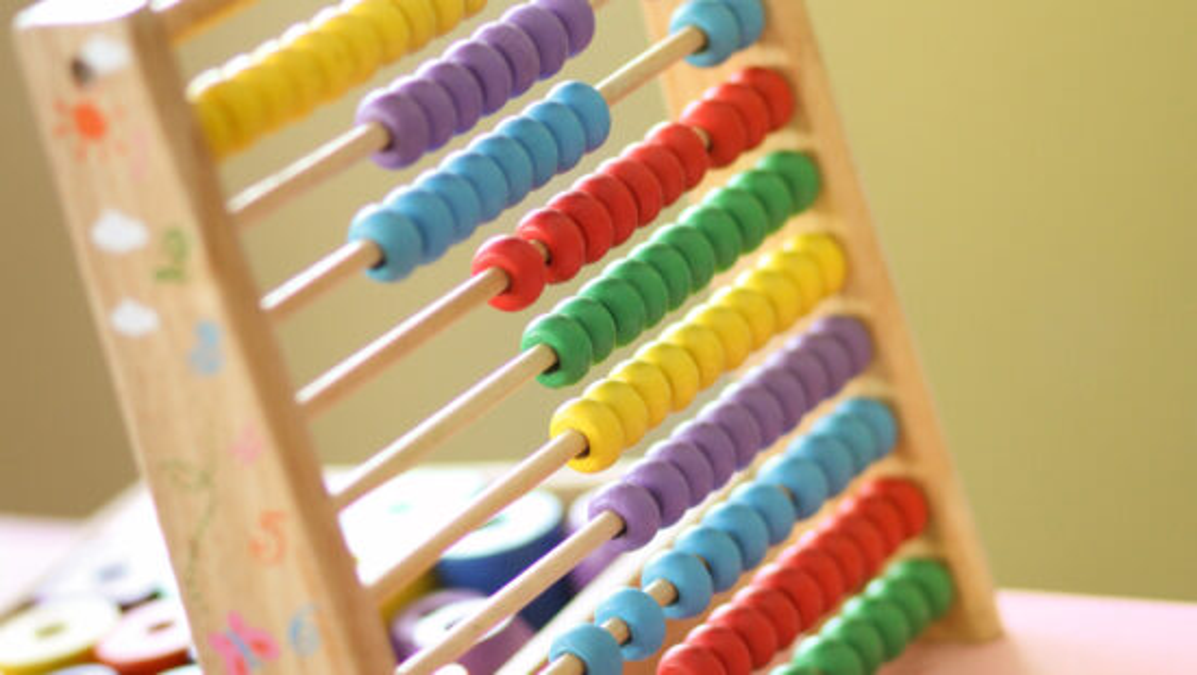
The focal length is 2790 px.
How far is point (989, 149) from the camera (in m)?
0.85
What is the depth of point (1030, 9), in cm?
81.9
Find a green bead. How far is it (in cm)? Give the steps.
Position in the image: (562, 345)
Edge pixels: (543, 314), (577, 379)
Size in the image = √((577 − 543)² + (379 − 314)²) = 73 px
True size ≈ 1.5 cm
Distance from the camera = focal length × true size ÷ size in the image = 2790 × 1.5 ÷ 73 = 57.3 cm
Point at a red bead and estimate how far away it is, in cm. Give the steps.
Position in the image: (902, 501)
Edge pixels: (875, 480), (926, 523)
Size in the image = √((926 − 875)² + (523 − 480)²) = 67 px
True size ≈ 1.5 cm
Distance from the camera = focal length × true size ÷ size in the image = 2790 × 1.5 ÷ 67 = 62.5 cm
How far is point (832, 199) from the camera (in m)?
0.63
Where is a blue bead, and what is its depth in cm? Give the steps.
Position in the image: (388, 240)
Edge pixels: (364, 210), (410, 273)
Size in the image = √((410 − 364)² + (273 − 210)²) = 78 px
True size ≈ 1.5 cm
Distance from the camera = focal length × true size ÷ size in the image = 2790 × 1.5 ÷ 78 = 53.7 cm
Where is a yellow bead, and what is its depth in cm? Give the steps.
Position in the image: (353, 40)
Edge pixels: (327, 9), (377, 70)
Size in the image = √((377 − 327)² + (70 − 9)²) = 79 px
True size ≈ 1.5 cm
Distance from the camera = focal length × true size ÷ size in the image = 2790 × 1.5 ÷ 79 = 53.0 cm
